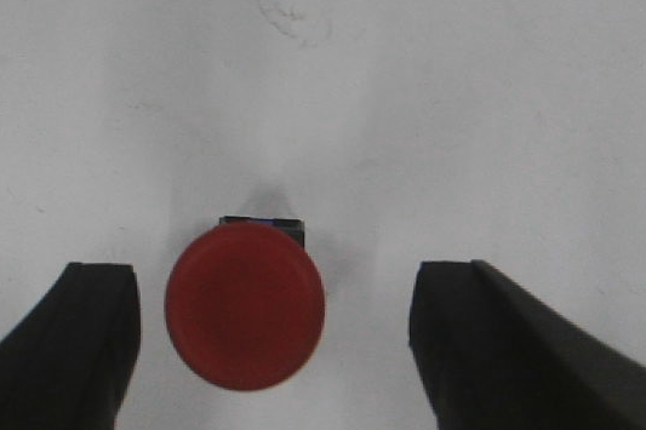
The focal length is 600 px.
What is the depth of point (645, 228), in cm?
22.0
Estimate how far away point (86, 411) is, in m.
0.079
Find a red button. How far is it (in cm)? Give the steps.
Pixel: (245, 293)
Edges: (244, 223), (244, 389)
Apparent span = 389 − 223 = 166 px
True span ≈ 3.8 cm
Depth = focal length × true span / apparent span = 600 × 3.8 / 166 = 13.7 cm
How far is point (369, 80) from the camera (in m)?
0.224
